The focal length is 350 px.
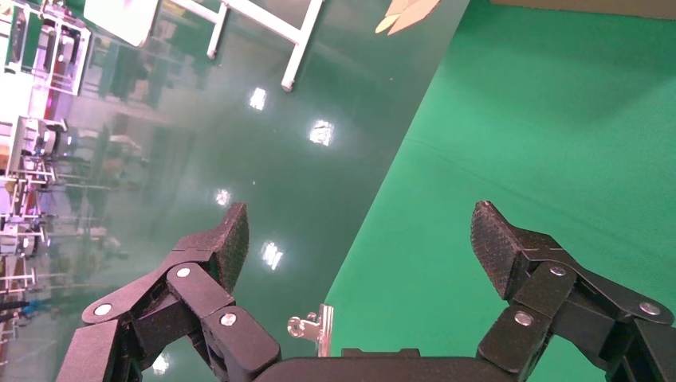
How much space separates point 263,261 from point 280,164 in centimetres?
43.9

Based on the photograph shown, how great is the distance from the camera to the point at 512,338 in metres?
0.079

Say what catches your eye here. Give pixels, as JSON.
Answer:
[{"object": "metal clip", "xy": [316, 328]}]

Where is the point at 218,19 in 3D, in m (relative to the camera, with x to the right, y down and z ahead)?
(-0.708, -1.032, 2.018)

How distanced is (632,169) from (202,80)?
2252 millimetres

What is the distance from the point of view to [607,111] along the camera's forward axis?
0.833 feet

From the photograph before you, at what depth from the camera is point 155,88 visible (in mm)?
2530

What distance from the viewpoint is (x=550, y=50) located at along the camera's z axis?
11.14 inches

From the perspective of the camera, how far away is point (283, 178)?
1.517 m

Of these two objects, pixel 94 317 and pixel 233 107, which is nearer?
pixel 94 317

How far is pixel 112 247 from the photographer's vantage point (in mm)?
2647

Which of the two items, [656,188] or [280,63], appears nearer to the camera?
[656,188]

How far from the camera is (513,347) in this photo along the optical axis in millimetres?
76

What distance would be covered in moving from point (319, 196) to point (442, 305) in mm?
1043

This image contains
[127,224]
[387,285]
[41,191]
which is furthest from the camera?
[41,191]

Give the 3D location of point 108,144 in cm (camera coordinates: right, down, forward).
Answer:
(-198.5, -44.0, 296.8)

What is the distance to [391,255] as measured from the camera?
379mm

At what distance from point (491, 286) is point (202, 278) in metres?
0.271
